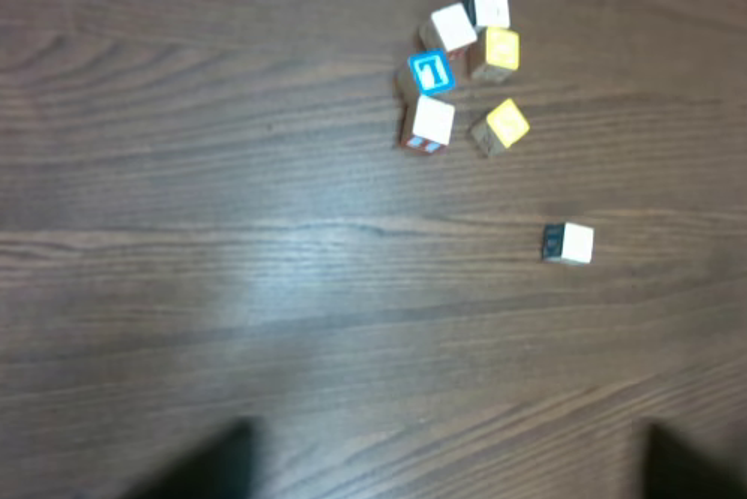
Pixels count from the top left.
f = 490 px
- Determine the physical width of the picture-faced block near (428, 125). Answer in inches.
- 1.4 in.
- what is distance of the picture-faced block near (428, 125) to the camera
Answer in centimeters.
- 36.2 cm.
